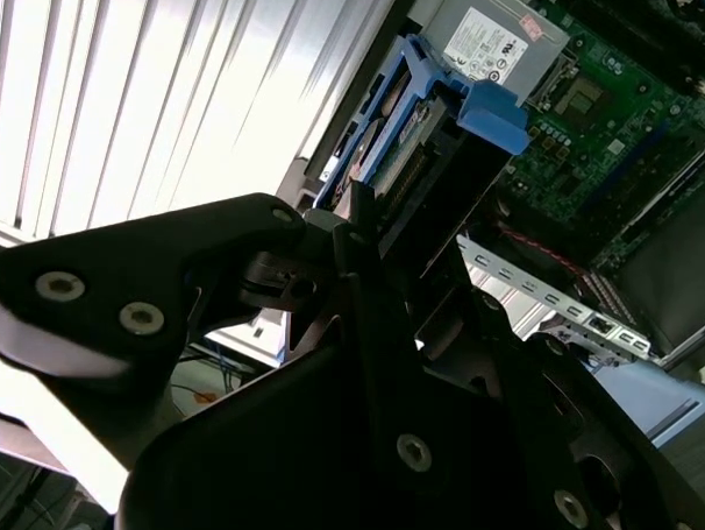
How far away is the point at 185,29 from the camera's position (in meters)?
0.422

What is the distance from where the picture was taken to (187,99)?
0.457m

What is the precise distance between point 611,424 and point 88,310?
4.11 inches

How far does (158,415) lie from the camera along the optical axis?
70mm

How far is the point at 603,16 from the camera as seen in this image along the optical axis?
37.8 centimetres

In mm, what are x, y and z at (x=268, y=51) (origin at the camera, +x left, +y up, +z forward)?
(79, 199, 428)

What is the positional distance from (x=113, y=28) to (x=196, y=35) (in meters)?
0.078

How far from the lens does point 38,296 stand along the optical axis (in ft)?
0.216

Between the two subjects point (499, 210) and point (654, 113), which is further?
point (654, 113)

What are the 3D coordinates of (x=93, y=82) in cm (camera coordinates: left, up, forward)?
(25.7, 18.1, 45.5)

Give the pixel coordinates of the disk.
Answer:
(386, 162)

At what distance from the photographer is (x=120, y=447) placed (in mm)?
64

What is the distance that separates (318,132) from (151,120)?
0.172m

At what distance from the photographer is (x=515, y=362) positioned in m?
0.096

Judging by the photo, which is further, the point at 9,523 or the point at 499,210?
the point at 9,523

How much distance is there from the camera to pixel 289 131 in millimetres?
467

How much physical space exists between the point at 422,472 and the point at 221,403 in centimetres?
3.1

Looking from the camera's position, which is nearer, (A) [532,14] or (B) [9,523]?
(A) [532,14]
